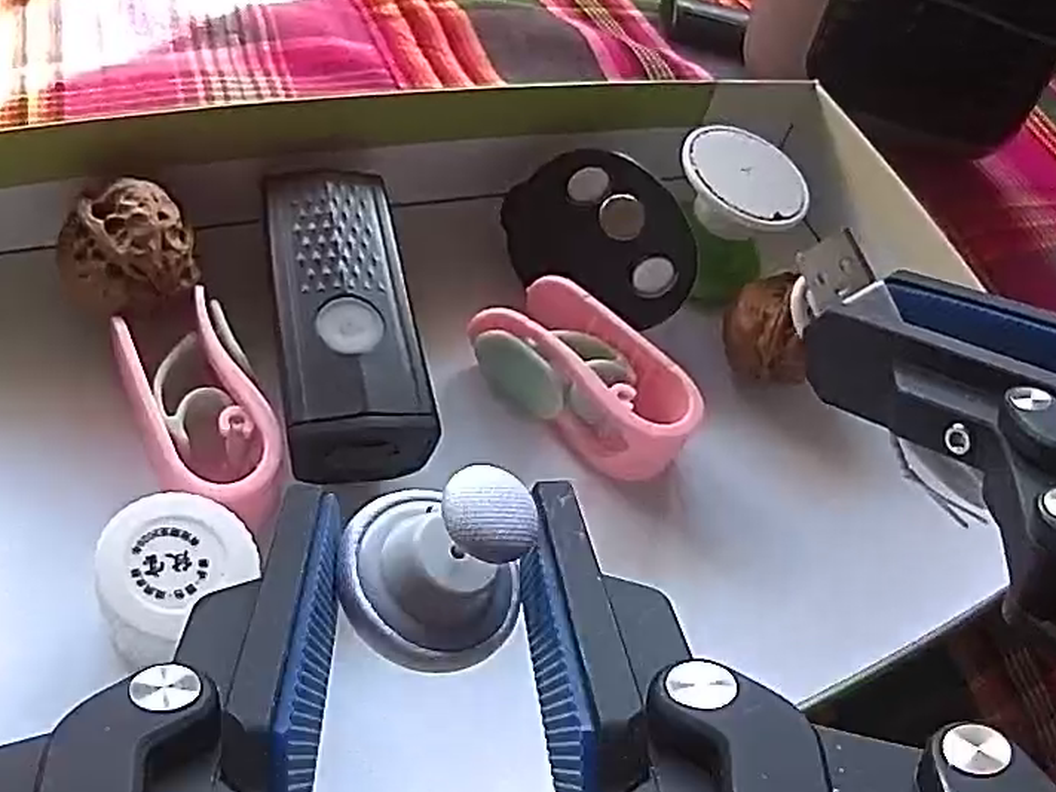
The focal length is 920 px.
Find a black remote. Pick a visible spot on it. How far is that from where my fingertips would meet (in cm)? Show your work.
Where the fingertips would meet: pixel (423, 517), depth ≈ 13.1 cm
Black remote: pixel (363, 419), depth ≈ 15.8 cm
Ahead = object depth - fingertip depth = 15.8 - 13.1 = 2.7 cm
Right of the fingertips ≈ -1.0 cm
Down from the fingertips ≈ -1.0 cm
Total distance = √(ahead² + right² + down²) = √(2.7² + (-1.0)² + (-1.0)²) = 3.0 cm
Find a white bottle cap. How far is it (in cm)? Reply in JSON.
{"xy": [173, 546], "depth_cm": 13.8}
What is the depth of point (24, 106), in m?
0.226
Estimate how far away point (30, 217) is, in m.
0.187
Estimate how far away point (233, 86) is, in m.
0.247
